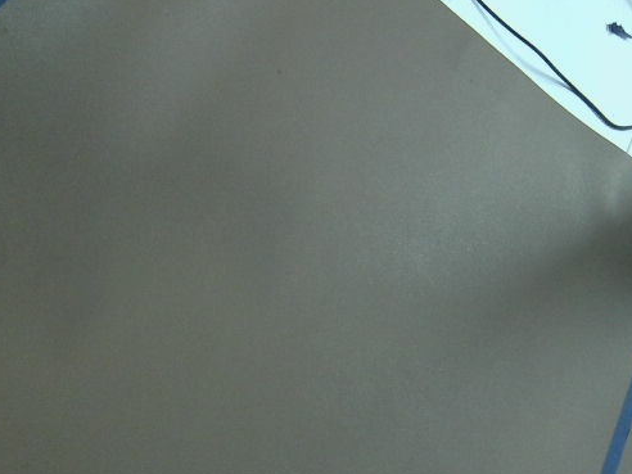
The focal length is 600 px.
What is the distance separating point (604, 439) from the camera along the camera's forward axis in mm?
339

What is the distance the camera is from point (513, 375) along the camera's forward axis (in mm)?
326

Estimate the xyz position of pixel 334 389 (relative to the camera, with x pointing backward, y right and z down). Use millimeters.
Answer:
(-284, 9, 73)

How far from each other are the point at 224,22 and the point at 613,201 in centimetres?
26.5

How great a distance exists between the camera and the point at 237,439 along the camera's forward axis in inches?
10.23

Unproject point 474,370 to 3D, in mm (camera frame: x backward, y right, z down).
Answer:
(-318, 84, 71)

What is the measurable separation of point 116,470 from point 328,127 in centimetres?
19.7

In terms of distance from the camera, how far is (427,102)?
0.354 metres

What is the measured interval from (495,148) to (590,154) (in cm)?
7.5

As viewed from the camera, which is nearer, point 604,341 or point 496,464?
point 496,464

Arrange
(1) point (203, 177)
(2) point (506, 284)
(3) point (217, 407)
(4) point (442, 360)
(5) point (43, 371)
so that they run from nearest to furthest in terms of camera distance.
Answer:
(5) point (43, 371) < (3) point (217, 407) < (1) point (203, 177) < (4) point (442, 360) < (2) point (506, 284)

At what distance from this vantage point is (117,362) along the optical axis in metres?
0.250

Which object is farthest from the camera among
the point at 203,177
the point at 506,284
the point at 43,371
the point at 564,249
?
the point at 564,249

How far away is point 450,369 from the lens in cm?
31.2

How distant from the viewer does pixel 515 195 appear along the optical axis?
14.23 inches

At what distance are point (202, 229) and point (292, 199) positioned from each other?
50 mm

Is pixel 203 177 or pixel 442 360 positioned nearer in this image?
pixel 203 177

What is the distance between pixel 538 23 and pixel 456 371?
0.397 m

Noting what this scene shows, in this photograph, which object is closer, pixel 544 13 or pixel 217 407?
pixel 217 407

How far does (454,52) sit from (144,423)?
27.7cm

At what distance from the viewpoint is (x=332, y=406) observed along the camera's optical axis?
28.1 centimetres

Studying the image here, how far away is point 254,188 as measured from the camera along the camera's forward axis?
29.7 centimetres

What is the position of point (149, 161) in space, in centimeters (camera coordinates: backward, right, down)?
(-28.0, -7.8, -3.5)
